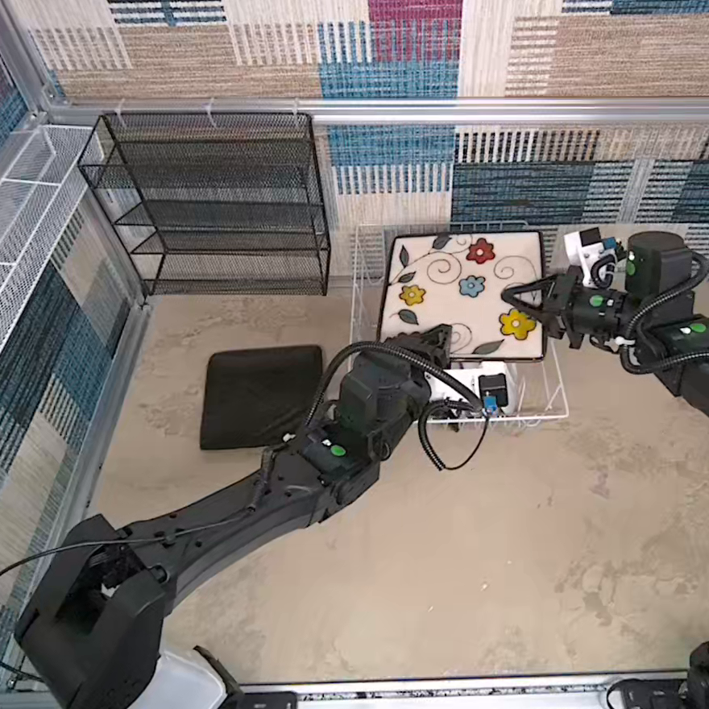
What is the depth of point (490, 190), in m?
1.11
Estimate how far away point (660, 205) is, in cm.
114.7
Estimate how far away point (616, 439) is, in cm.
100.3
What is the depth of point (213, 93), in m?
0.95
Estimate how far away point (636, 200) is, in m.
1.14
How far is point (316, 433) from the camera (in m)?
0.63
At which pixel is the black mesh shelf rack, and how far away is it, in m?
(211, 203), 1.117 m
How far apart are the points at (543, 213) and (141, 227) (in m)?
0.76
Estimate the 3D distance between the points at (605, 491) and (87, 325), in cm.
92.4
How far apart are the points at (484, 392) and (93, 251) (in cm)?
82.4
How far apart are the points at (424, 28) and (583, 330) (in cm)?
49.5
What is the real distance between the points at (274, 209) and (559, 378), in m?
0.60
